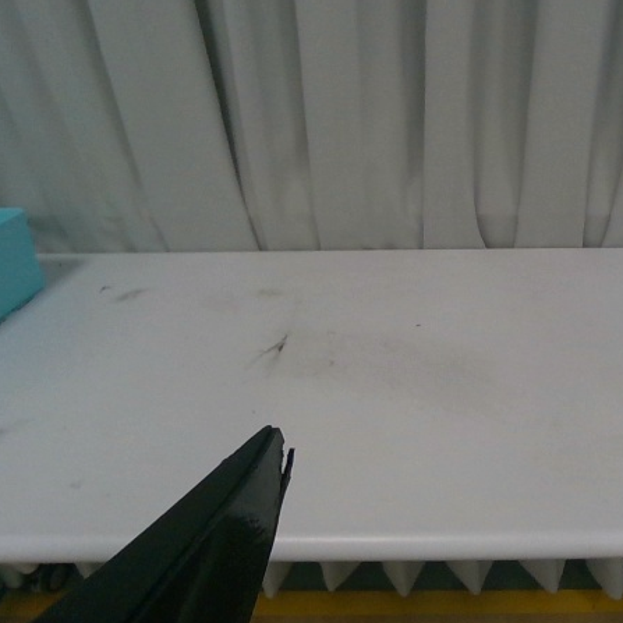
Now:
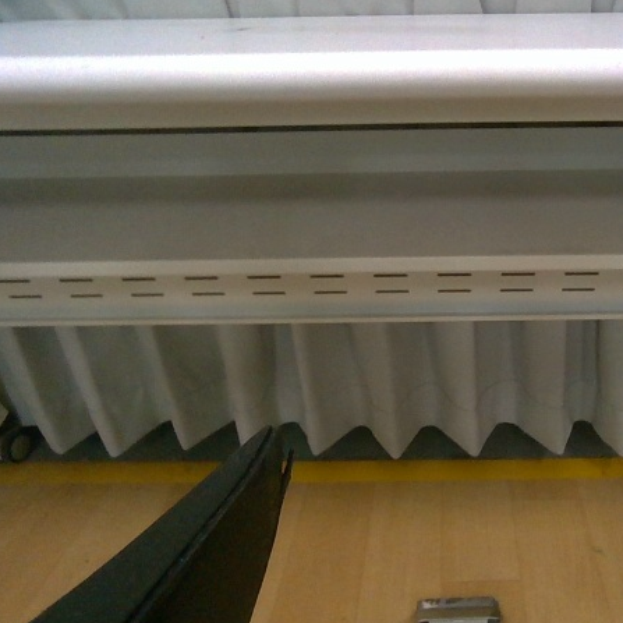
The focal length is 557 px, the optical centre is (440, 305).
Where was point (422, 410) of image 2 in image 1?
hidden
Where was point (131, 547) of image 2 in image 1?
on the gripper
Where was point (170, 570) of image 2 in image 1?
on the gripper
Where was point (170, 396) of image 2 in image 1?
hidden
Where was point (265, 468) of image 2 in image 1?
on the gripper
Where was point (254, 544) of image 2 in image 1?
on the gripper
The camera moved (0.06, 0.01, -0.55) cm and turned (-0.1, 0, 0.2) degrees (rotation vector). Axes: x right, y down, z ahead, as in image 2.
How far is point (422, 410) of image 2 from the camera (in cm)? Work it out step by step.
Same point in image 1: hidden, so can't triangulate
Estimated depth ≈ 91.3 cm
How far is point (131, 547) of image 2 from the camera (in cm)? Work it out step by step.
Same point in image 1: it moves with the camera, so can't triangulate
Estimated depth ≈ 7.0 cm
